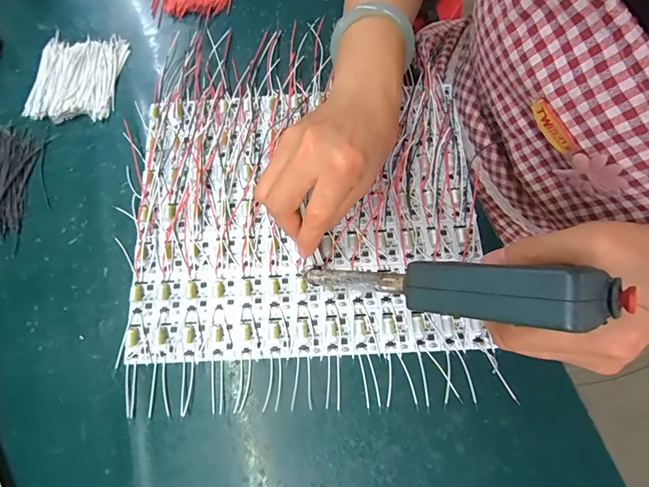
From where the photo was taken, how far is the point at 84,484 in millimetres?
242

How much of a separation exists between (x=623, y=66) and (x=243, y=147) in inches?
10.34

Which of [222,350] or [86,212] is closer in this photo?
[222,350]

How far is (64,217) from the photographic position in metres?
0.307

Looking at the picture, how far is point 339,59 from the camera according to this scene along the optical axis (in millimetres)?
284

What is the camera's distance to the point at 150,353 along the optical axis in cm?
27.1

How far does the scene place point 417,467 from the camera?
0.251 m

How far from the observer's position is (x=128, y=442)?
0.821 ft

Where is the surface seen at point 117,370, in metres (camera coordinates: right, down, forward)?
(-0.160, 0.098, 0.266)

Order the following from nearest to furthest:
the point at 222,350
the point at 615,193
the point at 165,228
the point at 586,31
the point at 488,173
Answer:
1. the point at 586,31
2. the point at 615,193
3. the point at 222,350
4. the point at 165,228
5. the point at 488,173

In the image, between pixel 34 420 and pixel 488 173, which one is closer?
pixel 34 420

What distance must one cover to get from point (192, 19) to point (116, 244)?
0.815ft

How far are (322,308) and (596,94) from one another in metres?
0.219

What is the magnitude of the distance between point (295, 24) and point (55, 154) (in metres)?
0.267

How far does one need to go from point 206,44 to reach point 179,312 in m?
0.272

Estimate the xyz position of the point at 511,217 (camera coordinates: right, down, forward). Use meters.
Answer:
(0.186, -0.025, 0.363)

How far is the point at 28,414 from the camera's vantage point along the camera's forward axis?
25.5cm

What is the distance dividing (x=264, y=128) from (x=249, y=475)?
0.287 metres

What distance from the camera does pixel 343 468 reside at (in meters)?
0.249

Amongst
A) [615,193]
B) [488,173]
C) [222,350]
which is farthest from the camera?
[488,173]

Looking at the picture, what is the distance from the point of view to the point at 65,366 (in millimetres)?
266

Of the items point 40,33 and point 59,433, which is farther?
point 40,33

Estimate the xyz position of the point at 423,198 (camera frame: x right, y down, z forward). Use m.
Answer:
(0.085, -0.039, 0.312)
